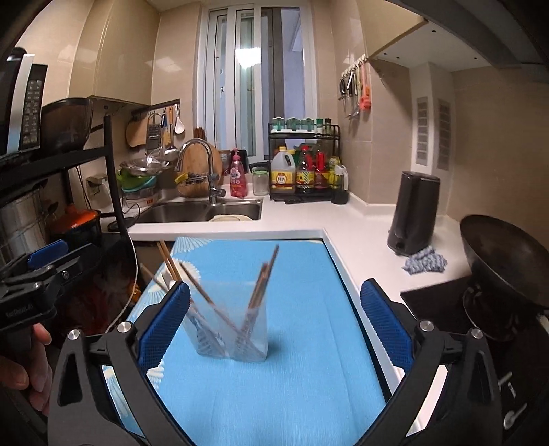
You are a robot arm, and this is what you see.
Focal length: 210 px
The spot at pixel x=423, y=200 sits 473 millimeters from the camera.
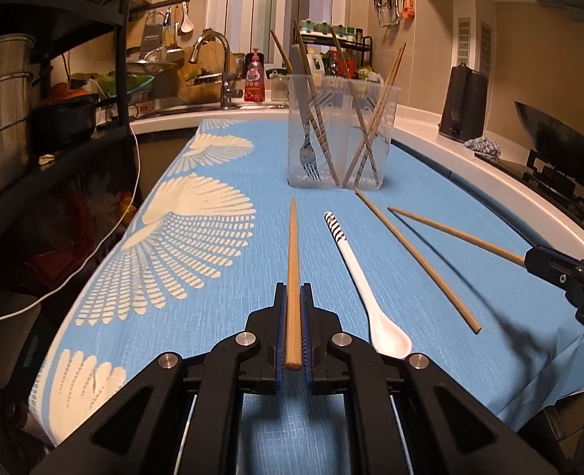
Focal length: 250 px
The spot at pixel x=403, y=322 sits 158 millimeters from the camera.
